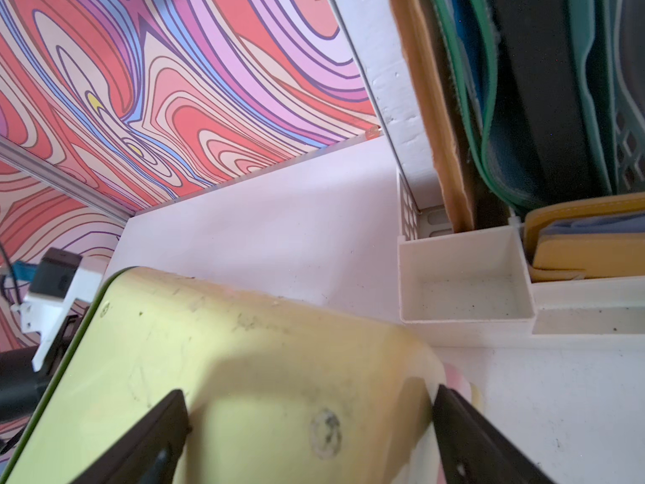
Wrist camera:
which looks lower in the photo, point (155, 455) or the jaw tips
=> point (155, 455)
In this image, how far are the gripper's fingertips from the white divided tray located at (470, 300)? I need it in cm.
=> 23.0
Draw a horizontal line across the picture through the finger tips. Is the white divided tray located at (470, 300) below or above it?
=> above
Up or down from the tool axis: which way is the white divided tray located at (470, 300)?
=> down
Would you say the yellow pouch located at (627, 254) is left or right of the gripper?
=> right
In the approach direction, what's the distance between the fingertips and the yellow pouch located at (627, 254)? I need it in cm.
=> 8.1
